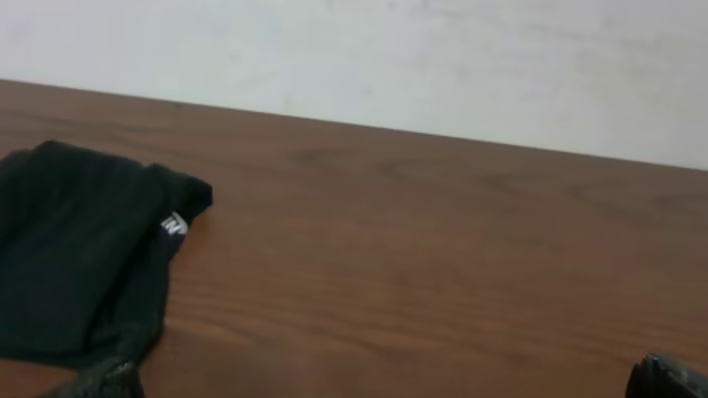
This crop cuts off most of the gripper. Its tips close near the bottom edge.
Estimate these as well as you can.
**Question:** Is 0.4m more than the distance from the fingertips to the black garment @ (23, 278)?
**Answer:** yes

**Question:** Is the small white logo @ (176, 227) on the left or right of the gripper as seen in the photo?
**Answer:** left

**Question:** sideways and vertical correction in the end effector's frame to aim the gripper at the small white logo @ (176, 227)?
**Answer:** left 0.155m; down 0.113m

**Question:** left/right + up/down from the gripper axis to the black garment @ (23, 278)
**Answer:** left 0.213m; down 0.101m

